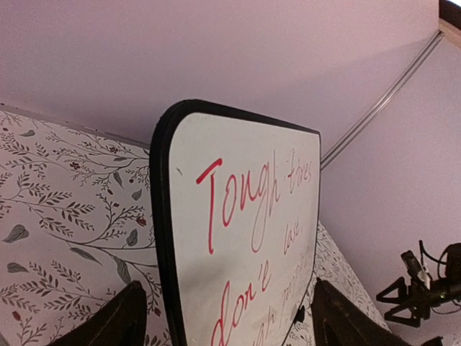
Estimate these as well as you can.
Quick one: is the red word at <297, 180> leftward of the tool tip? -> No
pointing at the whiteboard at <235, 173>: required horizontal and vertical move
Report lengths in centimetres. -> In the plane at right angles to the fingers, the tool must move to align with the whiteboard by 0.3 centimeters right and 3.0 centimeters up.
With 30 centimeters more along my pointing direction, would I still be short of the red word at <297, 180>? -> No
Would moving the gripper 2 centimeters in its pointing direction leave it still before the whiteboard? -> Yes
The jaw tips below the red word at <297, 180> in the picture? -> Yes.
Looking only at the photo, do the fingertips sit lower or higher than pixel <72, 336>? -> The fingertips are higher in the photo.
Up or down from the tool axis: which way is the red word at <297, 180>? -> In gripper coordinates, pointing straight at the red word at <297, 180> requires the gripper to move down.
